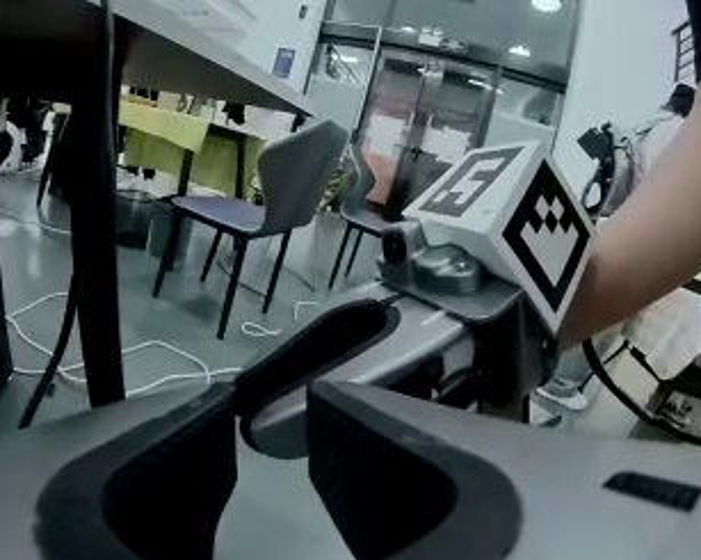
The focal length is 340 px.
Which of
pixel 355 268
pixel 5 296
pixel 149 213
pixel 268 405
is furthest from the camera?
pixel 355 268

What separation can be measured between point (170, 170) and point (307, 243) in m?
1.191

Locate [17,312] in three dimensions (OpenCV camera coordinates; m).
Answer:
(-1.008, 0.147, 0.777)

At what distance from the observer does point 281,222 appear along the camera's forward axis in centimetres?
108.1

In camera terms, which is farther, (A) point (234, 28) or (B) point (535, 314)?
(A) point (234, 28)

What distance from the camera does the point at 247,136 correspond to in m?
1.697

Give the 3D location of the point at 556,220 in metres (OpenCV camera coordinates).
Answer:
(0.098, -0.025, 0.157)

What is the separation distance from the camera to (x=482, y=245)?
0.150 meters

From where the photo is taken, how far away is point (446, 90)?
4.069 m

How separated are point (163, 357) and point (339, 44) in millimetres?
4761

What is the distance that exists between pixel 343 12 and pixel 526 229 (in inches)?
210.89

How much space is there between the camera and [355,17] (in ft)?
13.154

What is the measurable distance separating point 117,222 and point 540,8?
5356 millimetres

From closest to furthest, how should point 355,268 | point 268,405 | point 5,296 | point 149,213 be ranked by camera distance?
point 268,405, point 5,296, point 149,213, point 355,268

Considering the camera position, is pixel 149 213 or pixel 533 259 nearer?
pixel 533 259

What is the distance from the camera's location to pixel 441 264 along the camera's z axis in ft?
0.571

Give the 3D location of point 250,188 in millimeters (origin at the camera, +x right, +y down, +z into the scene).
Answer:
(-602, -551, 1981)

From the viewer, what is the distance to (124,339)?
93.7cm

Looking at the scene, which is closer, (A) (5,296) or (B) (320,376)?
(B) (320,376)

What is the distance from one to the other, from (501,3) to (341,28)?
2.205m

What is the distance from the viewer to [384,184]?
4.543m

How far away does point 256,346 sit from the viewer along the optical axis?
1180 millimetres

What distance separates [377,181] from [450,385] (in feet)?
15.122
